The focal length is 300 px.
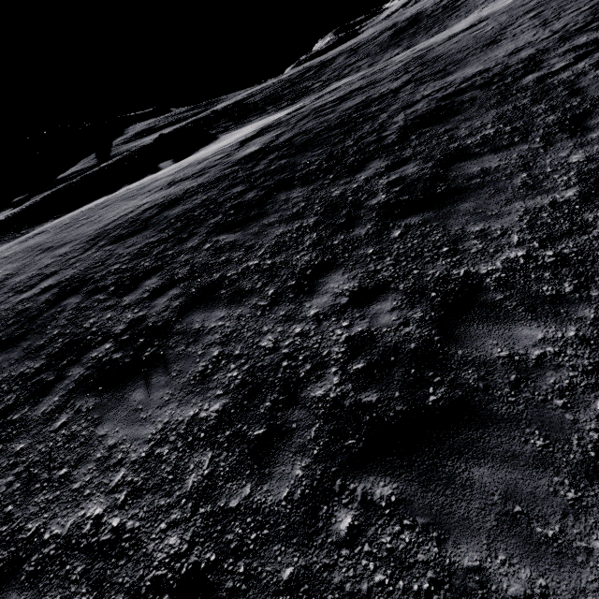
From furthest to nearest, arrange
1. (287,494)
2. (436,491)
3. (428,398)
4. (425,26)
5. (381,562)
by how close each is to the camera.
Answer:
(425,26) > (428,398) > (287,494) > (436,491) > (381,562)

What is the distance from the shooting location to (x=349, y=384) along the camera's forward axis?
335 centimetres

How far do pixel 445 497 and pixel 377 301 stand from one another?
230 centimetres

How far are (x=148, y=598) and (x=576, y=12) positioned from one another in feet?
57.6

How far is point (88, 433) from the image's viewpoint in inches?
156

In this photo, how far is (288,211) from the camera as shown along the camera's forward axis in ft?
22.6

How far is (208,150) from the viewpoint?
55.5 ft

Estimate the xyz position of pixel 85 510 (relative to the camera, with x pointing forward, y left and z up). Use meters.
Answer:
(3.21, 2.29, -2.26)

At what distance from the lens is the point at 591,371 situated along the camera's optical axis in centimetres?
275

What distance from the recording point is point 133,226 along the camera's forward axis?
9516 mm

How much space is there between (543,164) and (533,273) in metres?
2.80

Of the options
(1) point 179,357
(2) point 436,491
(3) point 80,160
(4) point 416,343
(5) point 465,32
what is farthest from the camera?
(3) point 80,160

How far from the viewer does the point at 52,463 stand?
378 centimetres

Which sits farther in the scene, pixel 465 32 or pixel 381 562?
pixel 465 32

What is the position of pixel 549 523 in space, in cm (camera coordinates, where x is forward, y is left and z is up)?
(215, -180, -161)

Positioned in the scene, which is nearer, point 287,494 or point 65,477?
point 287,494

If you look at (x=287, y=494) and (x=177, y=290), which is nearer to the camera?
(x=287, y=494)

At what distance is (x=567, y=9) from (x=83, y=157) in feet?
218

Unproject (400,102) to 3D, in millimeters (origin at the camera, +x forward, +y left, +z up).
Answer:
(9953, -3344, 6547)

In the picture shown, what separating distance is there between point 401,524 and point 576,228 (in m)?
4.25

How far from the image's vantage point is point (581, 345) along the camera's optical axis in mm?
2930

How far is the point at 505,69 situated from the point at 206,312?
1092cm

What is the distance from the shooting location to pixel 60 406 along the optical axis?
4.49 metres
